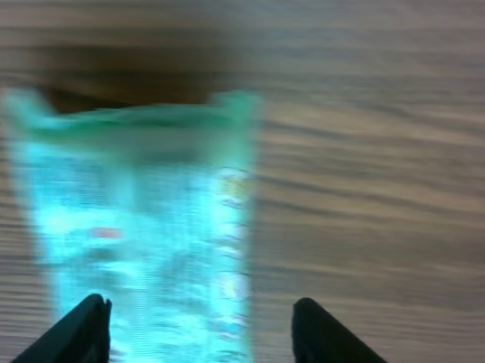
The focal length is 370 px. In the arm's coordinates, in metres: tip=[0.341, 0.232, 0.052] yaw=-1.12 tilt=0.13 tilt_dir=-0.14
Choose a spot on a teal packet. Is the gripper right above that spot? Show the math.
Teal packet: at (131, 174)
Spot straight below the gripper: (202, 246)
Error right in the picture ~ -0.023 m
Error up in the picture ~ 0.029 m
Picture right, in the arm's axes = (cos(yaw), sin(yaw)) = (cos(-1.12), sin(-1.12)) = (0.436, -0.900)
Picture up, in the arm's axes = (-sin(yaw), cos(yaw)) = (0.900, 0.436)
Move = error right * picture right + error up * picture up = -0.023 * (0.436, -0.900) + 0.029 * (0.900, 0.436) = (0.016, 0.033) m
New position = tip + move = (0.341, 0.232) + (0.016, 0.033) = (0.357, 0.265) m
Distance to move = sqrt(0.016**2 + 0.033**2) = 0.037 m
Lined up (within 0.02 m)? 0.037 >= 0.02, so no
